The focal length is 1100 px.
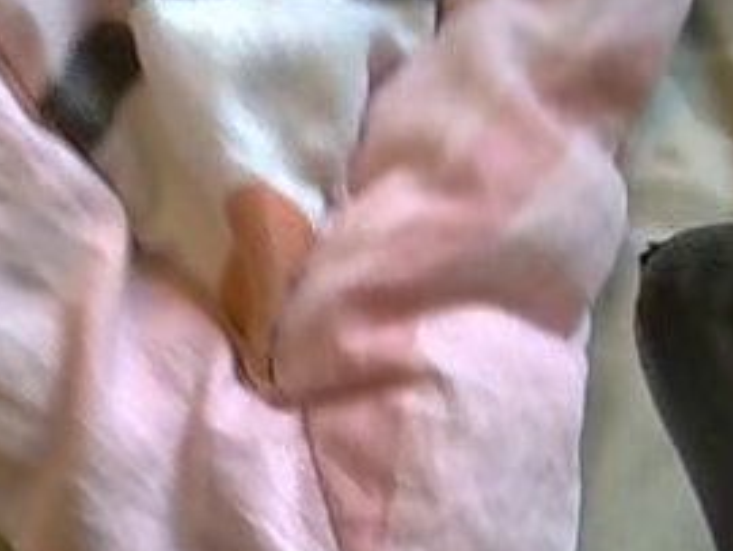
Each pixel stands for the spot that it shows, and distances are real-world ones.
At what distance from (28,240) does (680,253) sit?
80mm

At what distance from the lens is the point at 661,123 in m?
0.170

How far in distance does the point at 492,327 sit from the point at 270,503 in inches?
1.46

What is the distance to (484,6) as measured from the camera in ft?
0.535

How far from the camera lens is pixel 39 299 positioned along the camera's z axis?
0.442 ft

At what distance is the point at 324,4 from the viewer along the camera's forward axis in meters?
0.157

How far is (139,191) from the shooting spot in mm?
145

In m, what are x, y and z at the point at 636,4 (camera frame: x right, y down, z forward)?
(0.039, -0.040, 0.171)

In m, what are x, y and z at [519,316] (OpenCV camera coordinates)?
(0.019, 0.006, 0.144)

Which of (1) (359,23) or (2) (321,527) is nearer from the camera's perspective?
(2) (321,527)

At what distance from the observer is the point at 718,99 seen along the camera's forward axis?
6.85 inches

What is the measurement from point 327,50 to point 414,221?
0.092ft

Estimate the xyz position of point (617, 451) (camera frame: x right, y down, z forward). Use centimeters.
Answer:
(3.3, 2.4, 14.5)

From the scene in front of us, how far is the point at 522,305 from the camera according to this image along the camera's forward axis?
144 millimetres

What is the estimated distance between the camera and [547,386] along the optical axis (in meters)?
0.139

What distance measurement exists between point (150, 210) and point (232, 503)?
0.042 metres

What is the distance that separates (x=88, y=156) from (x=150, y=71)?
0.014 metres

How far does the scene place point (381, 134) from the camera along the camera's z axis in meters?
0.151
